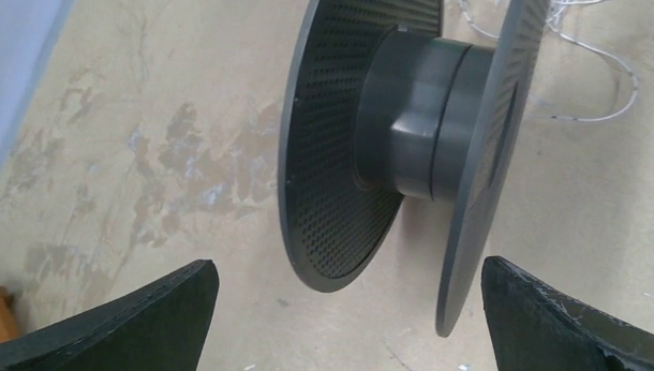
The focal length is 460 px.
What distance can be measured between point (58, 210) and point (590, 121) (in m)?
0.453

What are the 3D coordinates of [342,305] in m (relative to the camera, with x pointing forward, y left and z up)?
(0.331, -0.012, -0.086)

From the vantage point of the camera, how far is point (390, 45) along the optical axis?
207 millimetres

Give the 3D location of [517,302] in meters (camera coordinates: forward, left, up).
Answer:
(0.111, -0.048, -0.029)

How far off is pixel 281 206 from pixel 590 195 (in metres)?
0.222

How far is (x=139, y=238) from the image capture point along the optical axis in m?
0.406

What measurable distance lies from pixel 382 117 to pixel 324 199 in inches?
1.75

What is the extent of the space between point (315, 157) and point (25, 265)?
1.268 ft

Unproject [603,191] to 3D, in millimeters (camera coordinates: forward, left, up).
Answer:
(284, -181, -4)

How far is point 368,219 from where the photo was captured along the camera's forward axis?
256 millimetres

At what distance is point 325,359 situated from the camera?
0.328 m

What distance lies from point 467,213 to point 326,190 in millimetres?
68

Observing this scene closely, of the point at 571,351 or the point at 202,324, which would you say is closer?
the point at 571,351

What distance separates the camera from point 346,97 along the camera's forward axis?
0.191m

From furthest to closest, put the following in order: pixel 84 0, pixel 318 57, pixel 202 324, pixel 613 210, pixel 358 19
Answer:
pixel 84 0, pixel 613 210, pixel 358 19, pixel 318 57, pixel 202 324

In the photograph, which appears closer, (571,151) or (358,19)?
(358,19)

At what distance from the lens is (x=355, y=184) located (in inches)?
8.94

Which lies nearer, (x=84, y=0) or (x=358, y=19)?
(x=358, y=19)

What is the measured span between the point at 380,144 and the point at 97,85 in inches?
14.14

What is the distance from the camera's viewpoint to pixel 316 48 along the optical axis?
0.522 feet

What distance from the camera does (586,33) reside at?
308 millimetres

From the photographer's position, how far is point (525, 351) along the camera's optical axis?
0.103 m

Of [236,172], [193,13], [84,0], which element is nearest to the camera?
[236,172]
